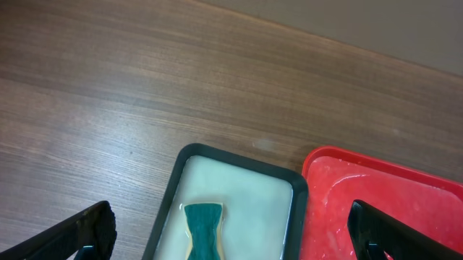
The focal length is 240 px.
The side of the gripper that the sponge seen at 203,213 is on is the left.
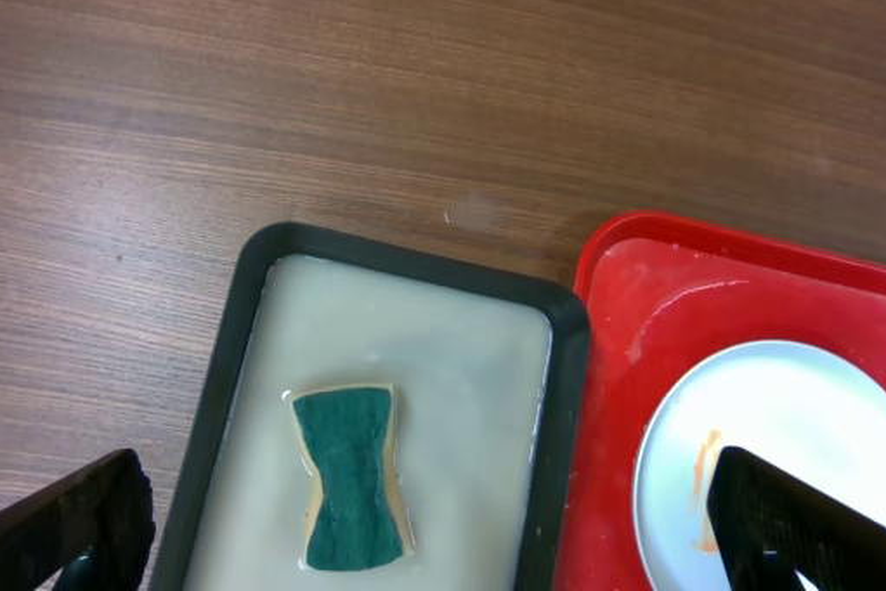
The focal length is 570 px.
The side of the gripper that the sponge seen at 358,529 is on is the left.
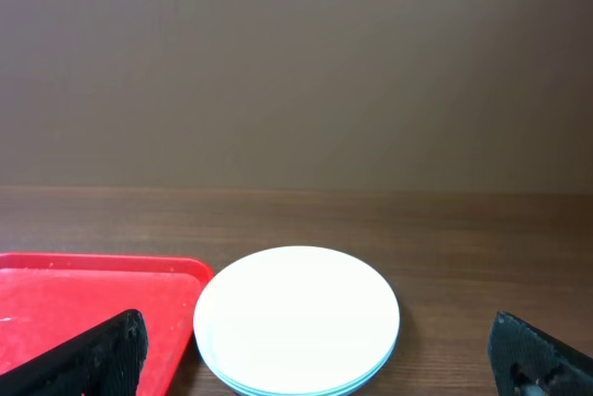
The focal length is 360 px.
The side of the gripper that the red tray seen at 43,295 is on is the left.
